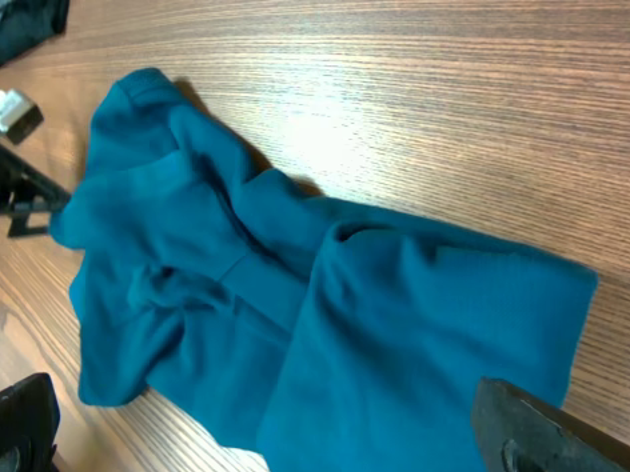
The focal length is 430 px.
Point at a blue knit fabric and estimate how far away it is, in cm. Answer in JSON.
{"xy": [362, 327], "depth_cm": 21.6}
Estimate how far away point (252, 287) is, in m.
0.286
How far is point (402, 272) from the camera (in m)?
0.207
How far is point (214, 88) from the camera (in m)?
0.345
